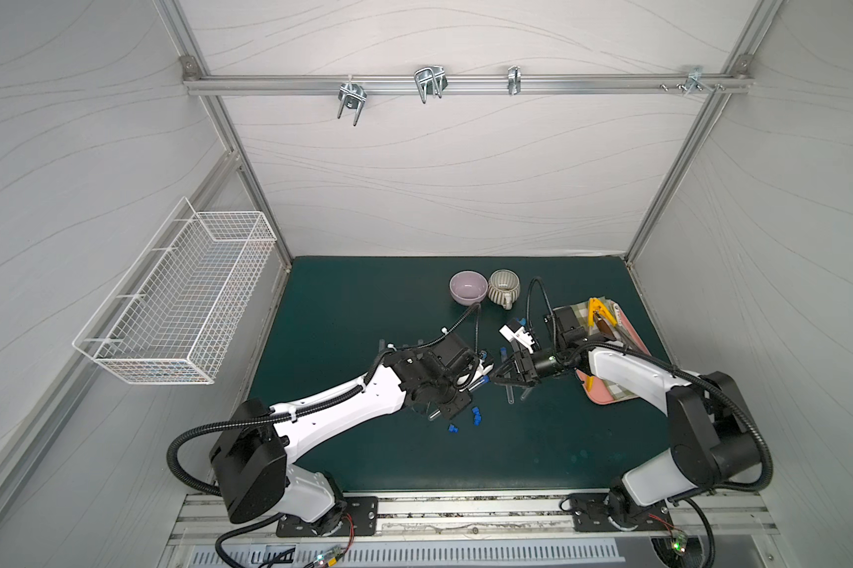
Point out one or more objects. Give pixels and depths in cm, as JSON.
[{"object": "yellow tongs", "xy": [594, 305], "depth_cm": 106.6}, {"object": "aluminium base rail", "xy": [405, 519], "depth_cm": 75.6}, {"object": "purple bowl", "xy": [468, 288], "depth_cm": 112.0}, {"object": "grey ribbed mug", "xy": [503, 284], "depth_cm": 106.8}]
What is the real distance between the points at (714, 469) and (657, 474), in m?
0.15
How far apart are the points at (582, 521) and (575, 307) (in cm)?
55.8
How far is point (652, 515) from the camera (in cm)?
73.7
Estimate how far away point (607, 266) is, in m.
1.25
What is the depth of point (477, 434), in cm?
86.3
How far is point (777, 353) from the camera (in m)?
0.73
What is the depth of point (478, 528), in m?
0.74
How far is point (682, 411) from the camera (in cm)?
45.8
